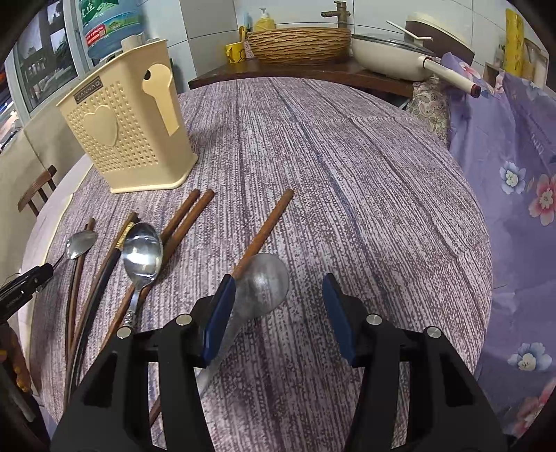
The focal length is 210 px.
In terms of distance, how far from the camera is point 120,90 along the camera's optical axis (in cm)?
11.6

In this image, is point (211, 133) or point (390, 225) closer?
point (390, 225)

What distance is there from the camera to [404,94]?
1.489 feet

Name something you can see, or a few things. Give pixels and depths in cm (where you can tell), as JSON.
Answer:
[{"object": "pan", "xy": [393, 57], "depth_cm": 38.4}, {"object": "wicker basket", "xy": [299, 40]}, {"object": "dull steel spoon", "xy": [266, 287], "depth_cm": 11.9}, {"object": "brown chopstick", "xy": [268, 226], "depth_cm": 16.6}]

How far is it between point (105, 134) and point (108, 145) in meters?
0.017

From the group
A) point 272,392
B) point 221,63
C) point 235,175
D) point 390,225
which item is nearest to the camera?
point 272,392

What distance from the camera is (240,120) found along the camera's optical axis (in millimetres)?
297

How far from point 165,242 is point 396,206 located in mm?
205

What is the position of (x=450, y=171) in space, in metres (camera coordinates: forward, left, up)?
(0.194, -0.211, 0.065)

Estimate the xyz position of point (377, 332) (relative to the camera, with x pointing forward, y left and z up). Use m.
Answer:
(0.064, -0.036, -0.039)

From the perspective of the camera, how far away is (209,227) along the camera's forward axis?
17.4 cm

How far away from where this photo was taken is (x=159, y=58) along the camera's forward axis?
13.0 centimetres

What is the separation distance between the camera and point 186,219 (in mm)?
175

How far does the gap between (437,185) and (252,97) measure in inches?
14.12

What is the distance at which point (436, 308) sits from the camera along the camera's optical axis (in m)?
0.111

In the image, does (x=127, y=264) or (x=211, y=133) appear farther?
(x=211, y=133)

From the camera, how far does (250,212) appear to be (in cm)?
18.0

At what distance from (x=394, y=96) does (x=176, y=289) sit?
2.282 feet
